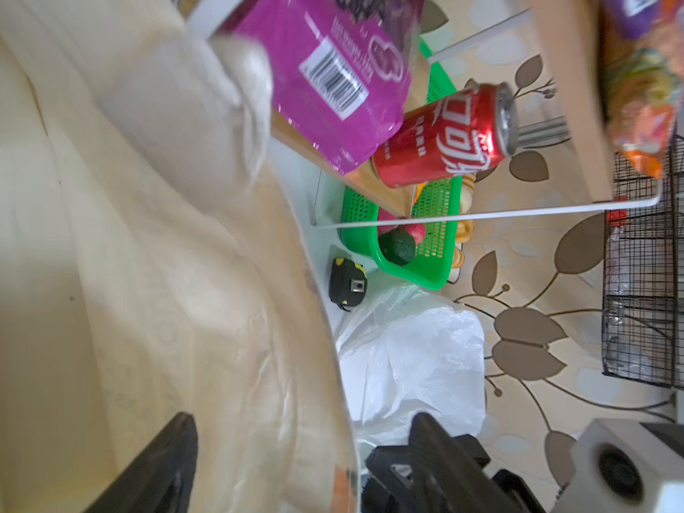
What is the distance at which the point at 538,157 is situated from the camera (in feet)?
2.697

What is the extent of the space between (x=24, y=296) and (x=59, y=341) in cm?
4.6

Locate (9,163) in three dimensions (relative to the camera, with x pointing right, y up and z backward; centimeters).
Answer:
(-27.7, 7.2, -21.9)

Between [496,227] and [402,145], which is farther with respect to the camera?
[496,227]

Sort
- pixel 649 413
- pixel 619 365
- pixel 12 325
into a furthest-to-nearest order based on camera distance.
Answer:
pixel 649 413 > pixel 619 365 > pixel 12 325

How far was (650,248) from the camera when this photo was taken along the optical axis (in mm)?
586

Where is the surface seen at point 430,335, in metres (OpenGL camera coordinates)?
(0.190, -0.163, -0.697)

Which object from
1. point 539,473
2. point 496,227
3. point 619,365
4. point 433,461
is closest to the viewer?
point 433,461

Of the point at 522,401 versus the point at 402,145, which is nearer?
the point at 402,145

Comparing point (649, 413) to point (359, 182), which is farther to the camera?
point (649, 413)

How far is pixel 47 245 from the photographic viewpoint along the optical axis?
9.33 inches

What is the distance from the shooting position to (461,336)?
691mm

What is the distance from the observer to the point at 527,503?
0.654 feet

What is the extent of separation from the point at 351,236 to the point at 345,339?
6.65 inches

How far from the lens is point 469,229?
831 mm

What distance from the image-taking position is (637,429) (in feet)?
0.500

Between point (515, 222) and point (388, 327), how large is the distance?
44.3cm

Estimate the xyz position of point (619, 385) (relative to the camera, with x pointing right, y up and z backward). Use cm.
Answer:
(51.8, -22.8, -64.1)

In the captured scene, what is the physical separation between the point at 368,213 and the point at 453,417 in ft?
1.651

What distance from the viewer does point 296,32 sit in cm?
16.6

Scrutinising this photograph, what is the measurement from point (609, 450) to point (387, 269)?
0.329 metres

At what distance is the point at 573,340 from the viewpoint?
2.291 feet

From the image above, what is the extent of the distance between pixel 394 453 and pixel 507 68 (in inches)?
27.88
